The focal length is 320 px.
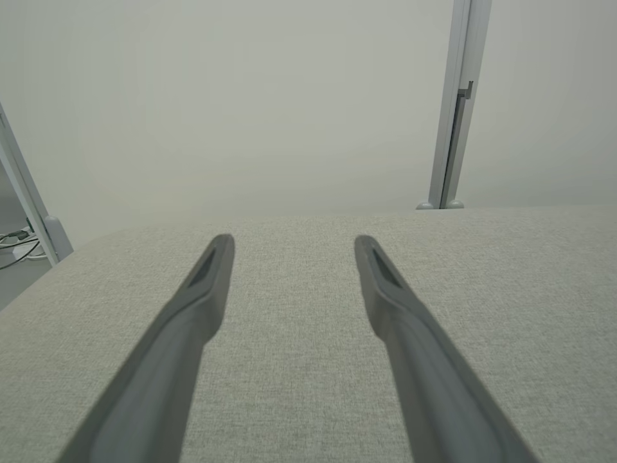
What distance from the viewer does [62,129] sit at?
27.70 inches

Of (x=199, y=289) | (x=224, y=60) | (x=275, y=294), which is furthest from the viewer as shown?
(x=224, y=60)

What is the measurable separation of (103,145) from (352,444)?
31.51 inches

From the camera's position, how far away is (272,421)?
20.1 cm

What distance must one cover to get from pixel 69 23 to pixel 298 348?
76.2cm

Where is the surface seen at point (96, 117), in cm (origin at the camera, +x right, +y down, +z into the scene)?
(-47.1, -25.5, 68.5)

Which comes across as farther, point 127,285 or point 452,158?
point 452,158

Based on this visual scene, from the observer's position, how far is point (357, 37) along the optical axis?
1.928ft

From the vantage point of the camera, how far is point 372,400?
208mm

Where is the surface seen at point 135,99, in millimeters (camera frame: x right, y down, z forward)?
(-367, -282, 661)

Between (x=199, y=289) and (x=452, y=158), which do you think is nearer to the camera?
(x=199, y=289)

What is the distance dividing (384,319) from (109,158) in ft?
2.759

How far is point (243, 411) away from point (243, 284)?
13.2 centimetres

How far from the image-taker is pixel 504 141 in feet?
2.239

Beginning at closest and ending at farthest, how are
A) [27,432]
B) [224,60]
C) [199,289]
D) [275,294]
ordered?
[199,289]
[27,432]
[275,294]
[224,60]

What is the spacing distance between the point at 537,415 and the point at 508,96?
0.649m

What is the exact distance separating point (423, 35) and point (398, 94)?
111mm

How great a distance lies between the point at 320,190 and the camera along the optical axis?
74.9 cm

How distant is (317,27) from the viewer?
0.581m

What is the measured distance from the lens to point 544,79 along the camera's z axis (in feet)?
2.016

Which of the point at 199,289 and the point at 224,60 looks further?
the point at 224,60

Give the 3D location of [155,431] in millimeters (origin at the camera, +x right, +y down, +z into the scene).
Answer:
(-27, 35, 56)

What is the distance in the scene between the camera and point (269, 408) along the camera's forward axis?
20.8cm
